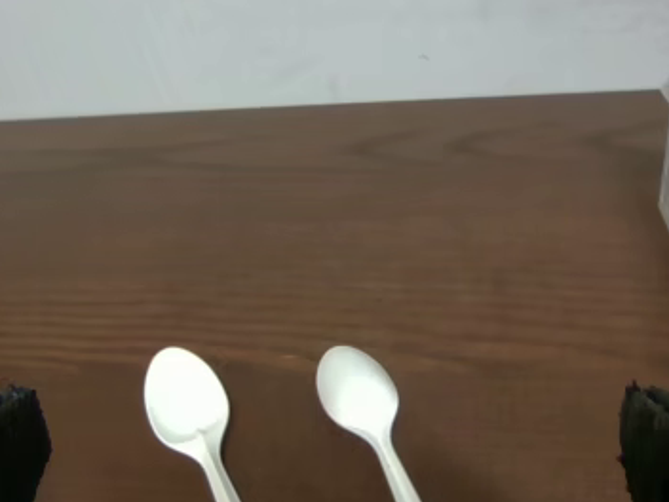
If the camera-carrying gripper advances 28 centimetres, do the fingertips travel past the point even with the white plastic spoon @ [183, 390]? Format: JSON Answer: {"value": true}
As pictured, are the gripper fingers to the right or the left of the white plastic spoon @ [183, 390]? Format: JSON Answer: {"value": "right"}
